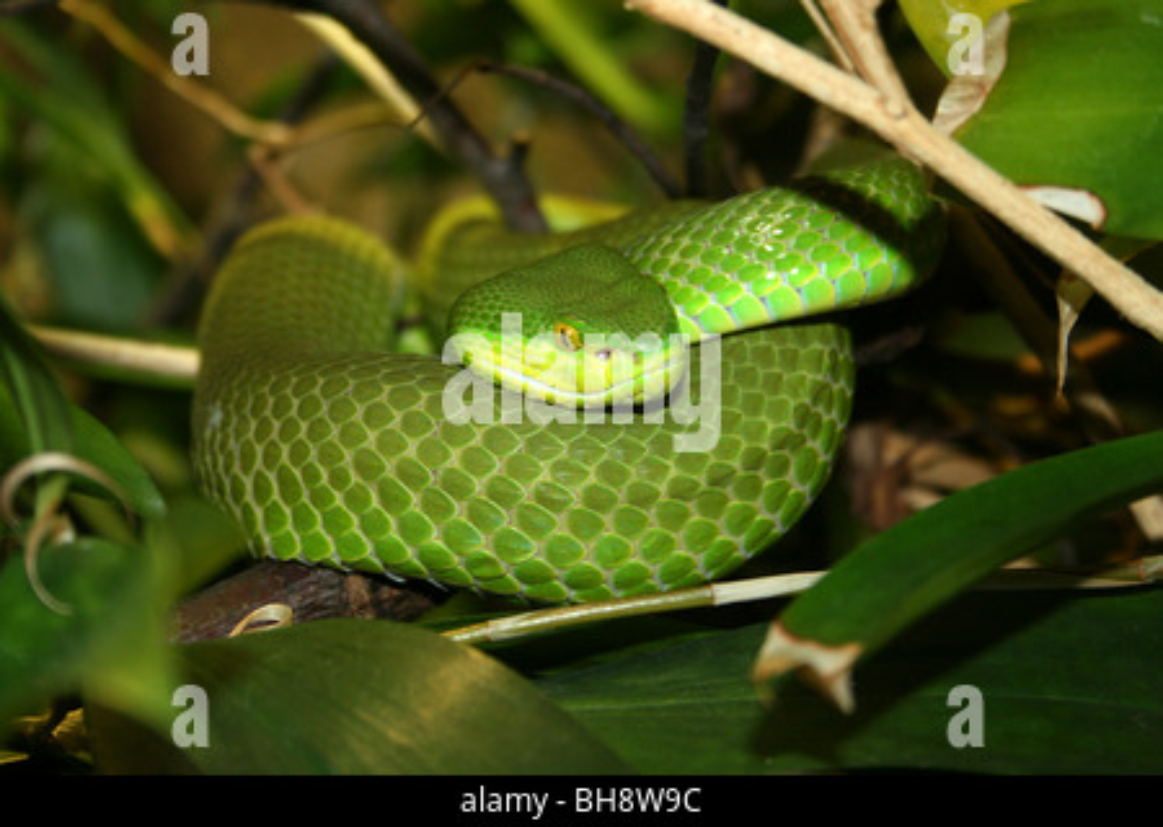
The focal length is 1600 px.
pixel (x=655, y=347) depth ... 27 cm
the green leaf seen at (x=368, y=709) depth ... 21 cm
farther item, pixel (x=536, y=435) vs pixel (x=453, y=696) ... pixel (x=536, y=435)
measured depth of the thin twig seen at (x=598, y=115) ... 32 cm
depth of pixel (x=518, y=308) ... 28 cm
distance pixel (x=655, y=347) to the thin twig seen at (x=598, y=115) ... 7 cm
line length the green leaf seen at (x=368, y=709) to pixel (x=518, y=308) ... 9 cm
